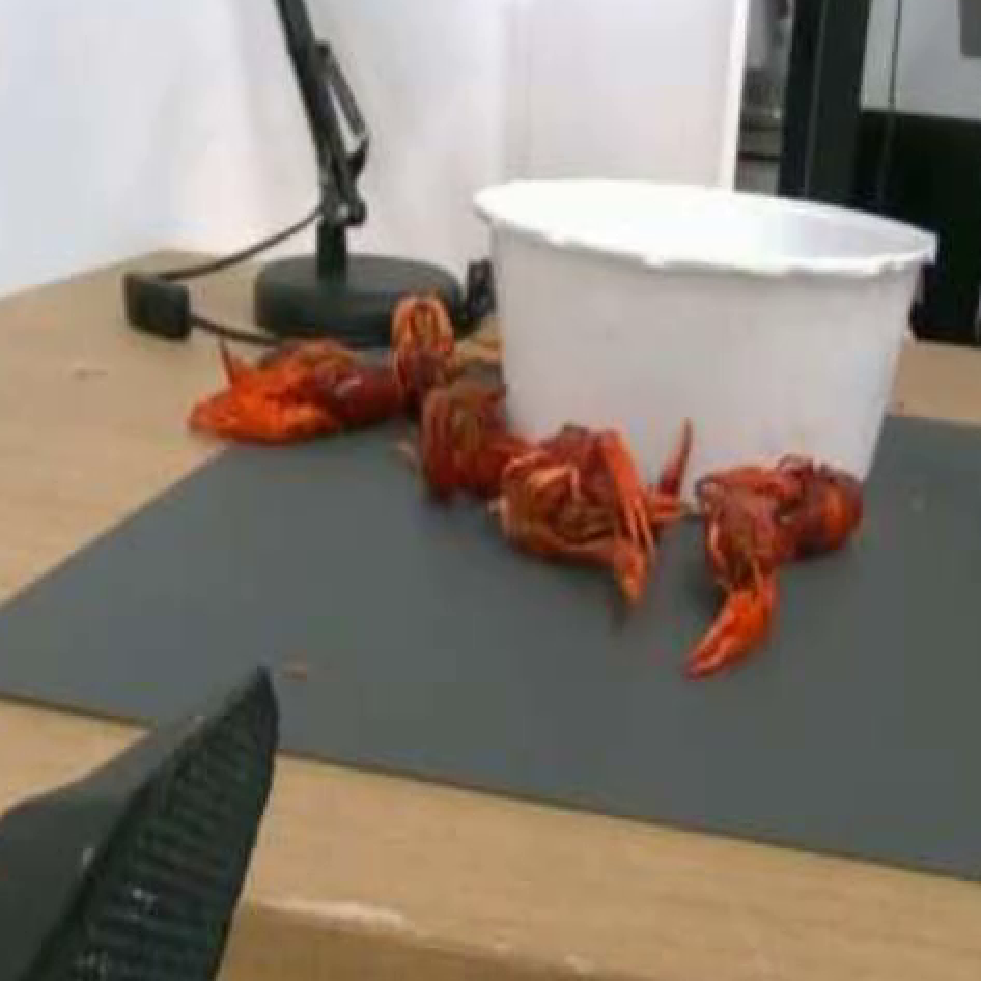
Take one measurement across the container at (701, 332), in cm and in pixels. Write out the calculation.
Physical size ~ 18.1 cm
Edge pixels: (501, 322), (900, 342)
Size in pixels = sqrt((900 - 501)**2 + (342 - 322)**2) = 400 px
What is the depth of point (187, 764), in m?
0.10
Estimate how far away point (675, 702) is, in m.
0.32
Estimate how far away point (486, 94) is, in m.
0.82
